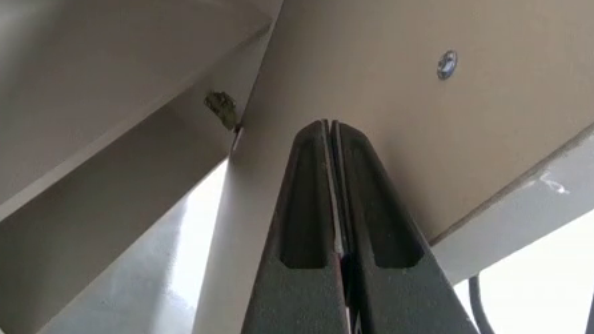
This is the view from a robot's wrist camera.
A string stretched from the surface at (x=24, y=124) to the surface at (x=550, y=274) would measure 40.8 inches.
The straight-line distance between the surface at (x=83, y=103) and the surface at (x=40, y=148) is 2.2 inches.
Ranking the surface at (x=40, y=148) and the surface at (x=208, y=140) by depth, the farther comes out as the surface at (x=208, y=140).
